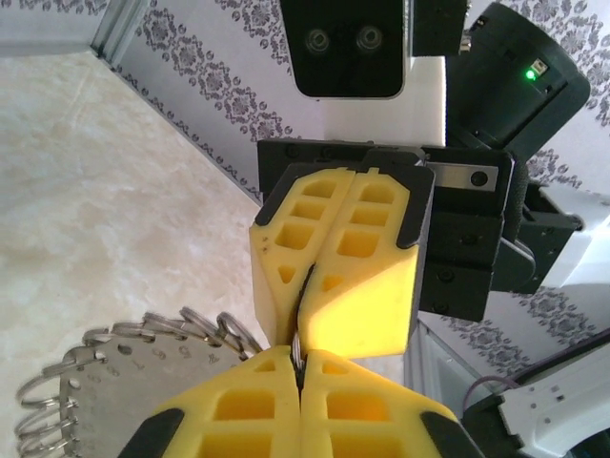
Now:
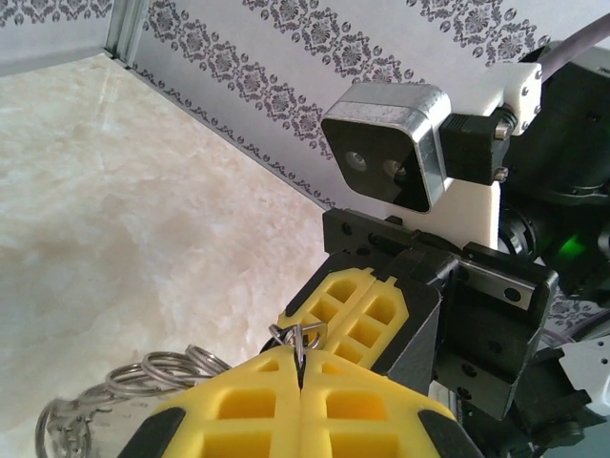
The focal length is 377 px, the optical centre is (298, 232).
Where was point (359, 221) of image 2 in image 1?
moved
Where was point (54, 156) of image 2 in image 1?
[29, 153]
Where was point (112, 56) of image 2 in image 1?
[98, 55]
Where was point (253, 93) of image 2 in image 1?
[239, 117]
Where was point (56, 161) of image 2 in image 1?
[31, 159]
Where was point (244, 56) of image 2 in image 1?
[236, 79]
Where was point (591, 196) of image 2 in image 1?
moved
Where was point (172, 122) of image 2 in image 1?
[156, 133]
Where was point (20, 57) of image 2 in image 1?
out of view
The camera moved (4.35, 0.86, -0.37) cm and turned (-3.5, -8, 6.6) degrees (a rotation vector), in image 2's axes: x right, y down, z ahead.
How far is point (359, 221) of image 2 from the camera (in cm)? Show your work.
Match in image 1: it moved, so can't triangulate
Depth by eye ~ 17.9 cm
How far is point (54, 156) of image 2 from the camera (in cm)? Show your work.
Match in image 1: (29, 153)
Lens distortion: small
Corrected for the turn = (29, 153) rotated by (3.5, 8, -6.6) degrees = (91, 163)
Disparity in x = 91 - 54 = 37 px
Pixels from centre = 91 - 298 = -207 px
Depth = (focal length * move right - pixels from centre * move ahead) / disparity = (377 * 4.35 - (-207) * (-0.37)) / 37 = (1639.95 - 76.59) / 37 = 1563.36 / 37 = 42.3 cm
